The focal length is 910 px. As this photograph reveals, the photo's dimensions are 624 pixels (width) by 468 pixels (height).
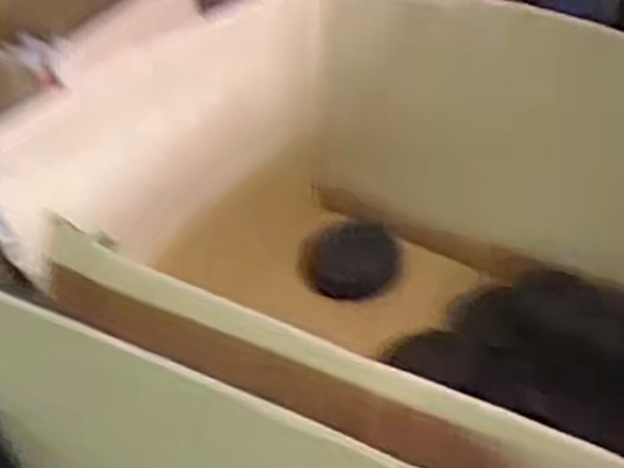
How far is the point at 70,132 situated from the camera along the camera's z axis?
1.233 metres

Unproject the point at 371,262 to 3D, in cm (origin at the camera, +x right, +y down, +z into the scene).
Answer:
(7.4, 3.6, 113.7)

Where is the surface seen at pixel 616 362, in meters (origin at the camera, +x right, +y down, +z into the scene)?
(0.344, 0.146, 1.017)

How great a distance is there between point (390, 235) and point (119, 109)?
0.389 meters

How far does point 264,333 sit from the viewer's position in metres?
0.665

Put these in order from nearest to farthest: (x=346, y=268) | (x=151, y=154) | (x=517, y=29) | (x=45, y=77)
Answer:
(x=517, y=29) → (x=346, y=268) → (x=151, y=154) → (x=45, y=77)

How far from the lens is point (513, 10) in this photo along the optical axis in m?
0.940

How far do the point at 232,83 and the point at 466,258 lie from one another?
14.32 inches

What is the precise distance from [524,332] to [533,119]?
270 millimetres

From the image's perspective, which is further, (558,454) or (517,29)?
(517,29)

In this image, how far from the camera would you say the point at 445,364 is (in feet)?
3.332

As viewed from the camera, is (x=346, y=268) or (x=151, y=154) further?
(x=151, y=154)

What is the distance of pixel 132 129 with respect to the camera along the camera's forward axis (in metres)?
1.230

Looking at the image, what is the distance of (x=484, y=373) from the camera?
3.348 ft

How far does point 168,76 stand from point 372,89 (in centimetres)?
25.5

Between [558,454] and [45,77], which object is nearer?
[558,454]

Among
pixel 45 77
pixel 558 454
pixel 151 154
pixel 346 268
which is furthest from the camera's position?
pixel 45 77

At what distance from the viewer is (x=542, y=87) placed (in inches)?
41.83

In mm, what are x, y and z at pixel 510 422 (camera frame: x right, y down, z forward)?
(132, 125, 600)

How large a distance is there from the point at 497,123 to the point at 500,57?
135 mm

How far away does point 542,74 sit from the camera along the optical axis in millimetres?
1036

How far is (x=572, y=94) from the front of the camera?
1061 mm

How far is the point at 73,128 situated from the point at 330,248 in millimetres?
386
